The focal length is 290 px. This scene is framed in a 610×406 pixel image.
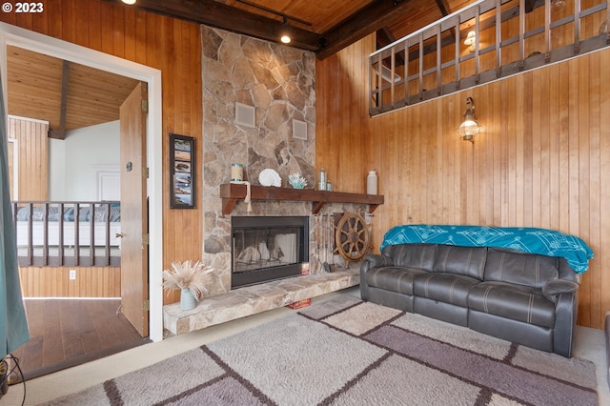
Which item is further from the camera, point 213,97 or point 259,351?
point 213,97

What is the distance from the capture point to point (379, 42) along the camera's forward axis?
203 inches

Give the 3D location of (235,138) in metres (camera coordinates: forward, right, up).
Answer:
(3.28, -0.79, 0.73)

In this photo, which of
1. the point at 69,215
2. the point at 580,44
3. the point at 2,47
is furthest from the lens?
the point at 69,215

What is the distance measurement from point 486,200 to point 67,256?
222 inches

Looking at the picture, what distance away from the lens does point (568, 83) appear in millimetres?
3117

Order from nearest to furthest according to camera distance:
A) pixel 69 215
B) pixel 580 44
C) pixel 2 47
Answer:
pixel 2 47 → pixel 580 44 → pixel 69 215

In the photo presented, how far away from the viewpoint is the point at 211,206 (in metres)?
3.04

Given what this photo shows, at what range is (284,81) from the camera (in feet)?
12.6

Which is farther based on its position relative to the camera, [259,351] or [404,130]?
[404,130]

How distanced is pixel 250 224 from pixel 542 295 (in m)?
2.93

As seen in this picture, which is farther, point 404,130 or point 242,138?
point 404,130

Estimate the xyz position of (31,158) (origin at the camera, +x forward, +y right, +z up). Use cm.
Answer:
(527, -500, 81)

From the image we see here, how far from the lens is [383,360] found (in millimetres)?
2230

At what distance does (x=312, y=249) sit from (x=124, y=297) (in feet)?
7.54

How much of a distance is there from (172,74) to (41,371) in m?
2.68

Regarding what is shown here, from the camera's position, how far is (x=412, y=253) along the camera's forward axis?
12.7 ft

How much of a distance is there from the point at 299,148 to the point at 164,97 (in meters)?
1.78

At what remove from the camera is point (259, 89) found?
11.7ft

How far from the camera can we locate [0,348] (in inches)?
53.5

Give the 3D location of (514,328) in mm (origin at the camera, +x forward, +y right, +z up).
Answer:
(2541, 1848, -1107)

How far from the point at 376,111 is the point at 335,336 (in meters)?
3.36

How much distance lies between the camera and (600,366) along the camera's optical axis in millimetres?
2191
